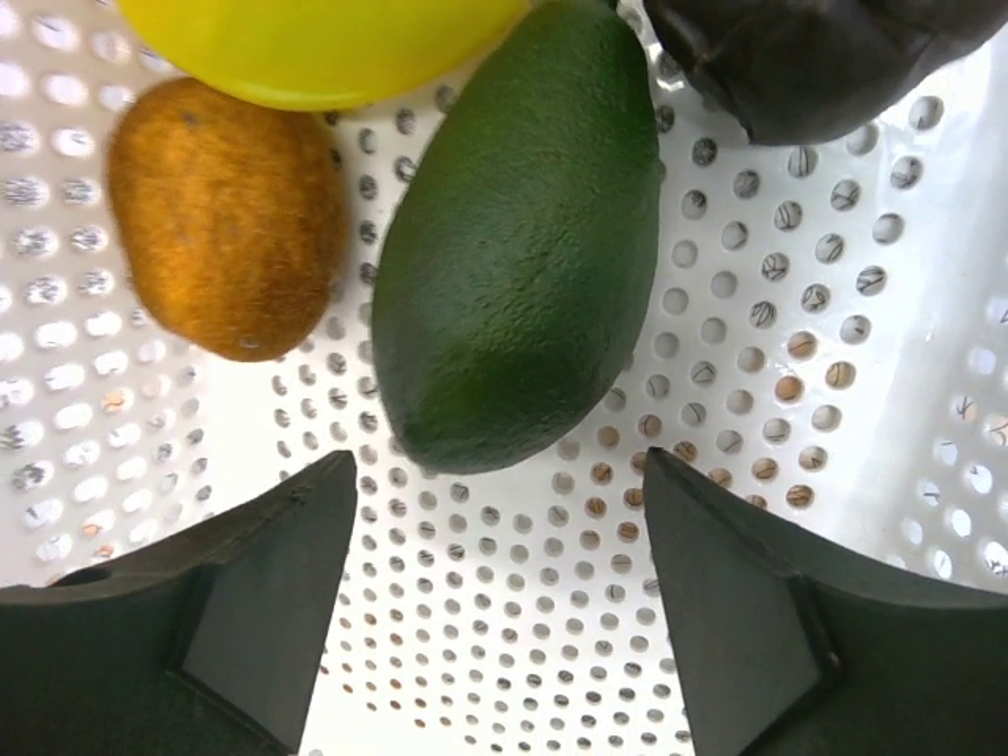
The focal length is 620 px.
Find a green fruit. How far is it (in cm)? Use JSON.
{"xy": [515, 274], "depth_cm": 10.9}
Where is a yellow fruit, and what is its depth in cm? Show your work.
Pixel: (226, 188)
Edge pixels: (185, 337), (255, 106)
Apparent size = √((255 − 185)² + (337 − 106)²) = 241 px
True size ≈ 5.6 cm
Distance from the camera = focal length × true size ÷ apparent size = 620 × 5.6 ÷ 241 = 14.4 cm
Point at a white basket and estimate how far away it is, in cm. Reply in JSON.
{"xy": [821, 358], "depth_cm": 15.1}
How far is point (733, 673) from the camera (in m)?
0.092
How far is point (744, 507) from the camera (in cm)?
10.4
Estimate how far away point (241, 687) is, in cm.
8.6
